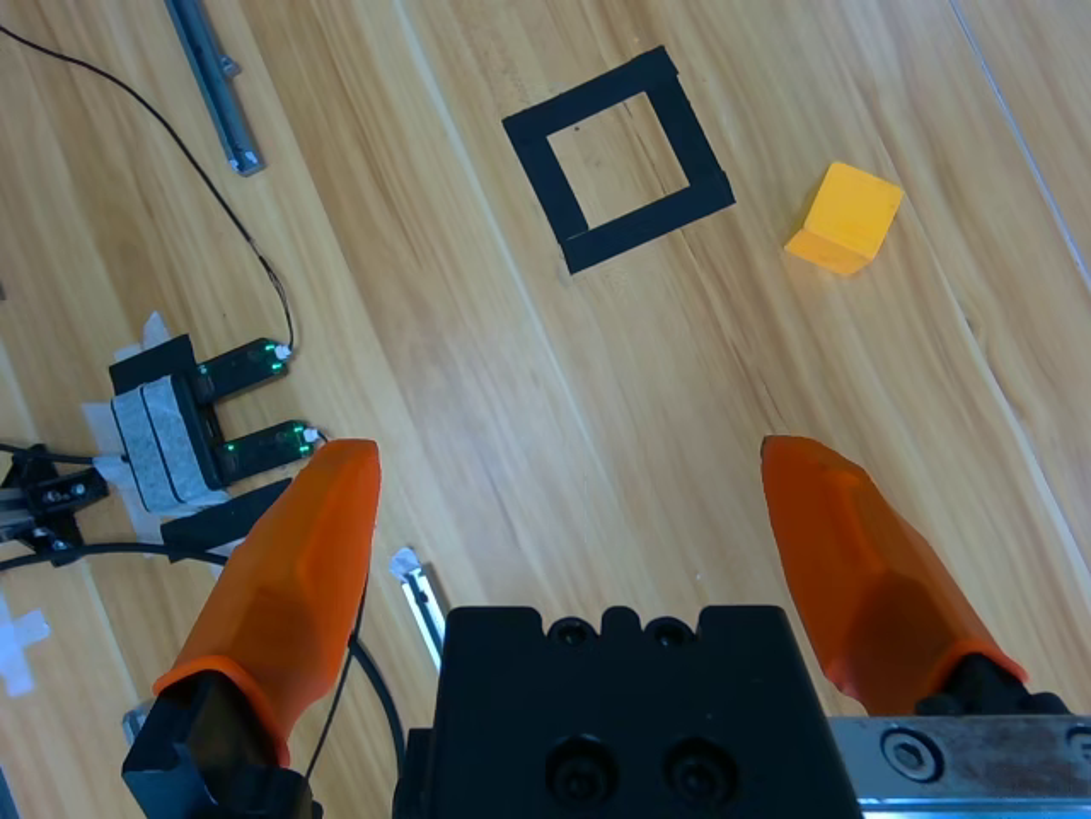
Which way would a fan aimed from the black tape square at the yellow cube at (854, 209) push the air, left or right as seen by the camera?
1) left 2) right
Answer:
2
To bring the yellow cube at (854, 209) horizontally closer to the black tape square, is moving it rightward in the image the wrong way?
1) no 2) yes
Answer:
2
